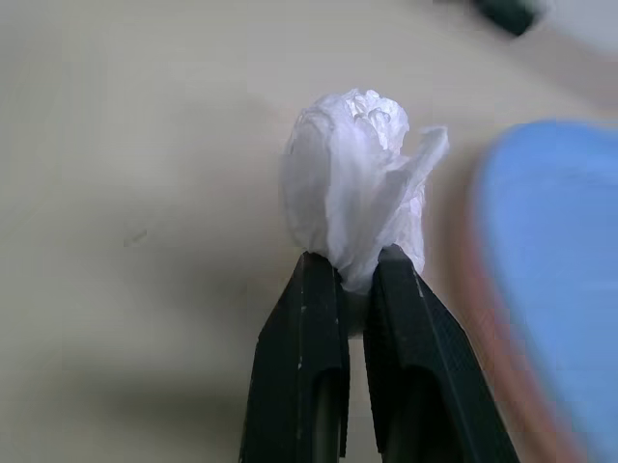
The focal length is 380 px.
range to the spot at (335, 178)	0.079 m
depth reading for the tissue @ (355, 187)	0.079 m
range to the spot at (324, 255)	0.077 m
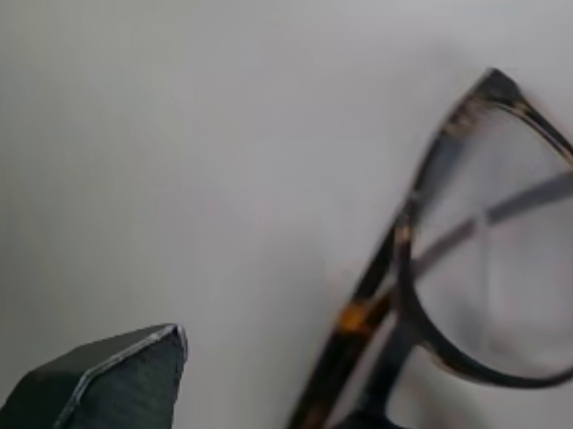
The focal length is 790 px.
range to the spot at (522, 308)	0.146 m
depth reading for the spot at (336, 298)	0.154 m
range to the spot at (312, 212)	0.163 m
